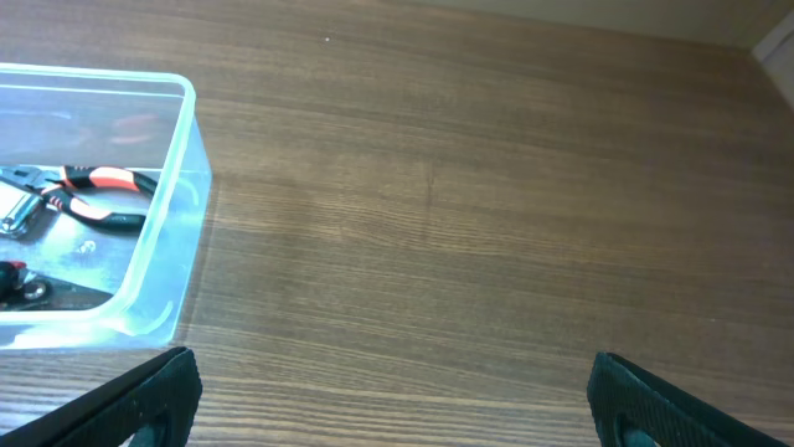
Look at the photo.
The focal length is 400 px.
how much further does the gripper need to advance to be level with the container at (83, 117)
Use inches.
9.7 inches.
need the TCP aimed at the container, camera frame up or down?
Up.
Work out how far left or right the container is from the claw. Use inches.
9.7 inches to the left.
